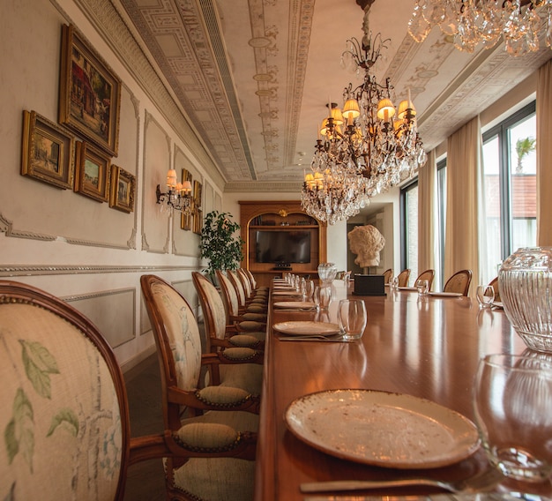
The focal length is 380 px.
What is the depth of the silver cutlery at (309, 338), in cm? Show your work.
Endpoints: (278, 338), (347, 338)
True span ≈ 18.3 cm
Apparent span = 347 - 278 = 69 px
Depth = focal length * true span / apparent span = 380 * 18.3 / 69 = 100.8 cm
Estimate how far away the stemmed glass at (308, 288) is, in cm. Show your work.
Endpoints: (307, 280), (308, 299)
True span ≈ 11.4 cm
Apparent span = sqrt((308 - 307)^2 + (299 - 280)^2) = 19 px
Depth = focal length * true span / apparent span = 380 * 11.4 / 19 = 228.0 cm
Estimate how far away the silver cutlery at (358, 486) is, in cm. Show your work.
Endpoints: (301, 492), (500, 476)
True span ≈ 17.7 cm
Apparent span = sqrt((500 - 301)^2 + (492 - 476)^2) = 200 px
Depth = focal length * true span / apparent span = 380 * 17.7 / 200 = 33.6 cm
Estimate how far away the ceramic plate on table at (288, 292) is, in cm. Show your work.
Endpoints: (271, 292), (300, 292)
True span ≈ 18.9 cm
Apparent span = 300 - 271 = 29 px
Depth = focal length * true span / apparent span = 380 * 18.9 / 29 = 247.7 cm
